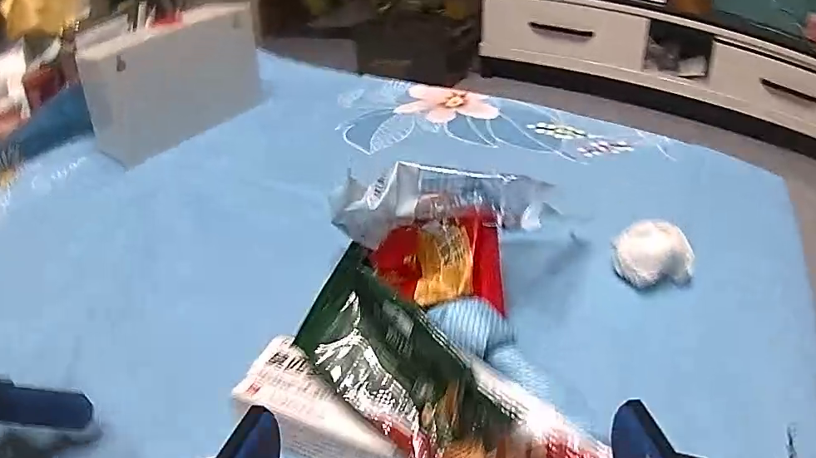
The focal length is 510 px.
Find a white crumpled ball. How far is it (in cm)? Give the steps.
Location: (653, 253)
Endpoints: (653, 219), (653, 288)
Size in pixels = 288 - 219 = 69 px
Real size: about 4.1 cm
Distance = focal length * real size / size in pixels = 510 * 4.1 / 69 = 30.3 cm
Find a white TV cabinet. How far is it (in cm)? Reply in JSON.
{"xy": [724, 86], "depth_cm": 148.1}
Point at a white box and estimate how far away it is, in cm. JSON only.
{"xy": [170, 90], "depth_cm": 43.0}
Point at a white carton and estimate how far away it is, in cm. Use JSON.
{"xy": [316, 413], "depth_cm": 19.8}
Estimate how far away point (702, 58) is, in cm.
151.2
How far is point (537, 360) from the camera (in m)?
0.252
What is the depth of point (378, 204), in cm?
24.8
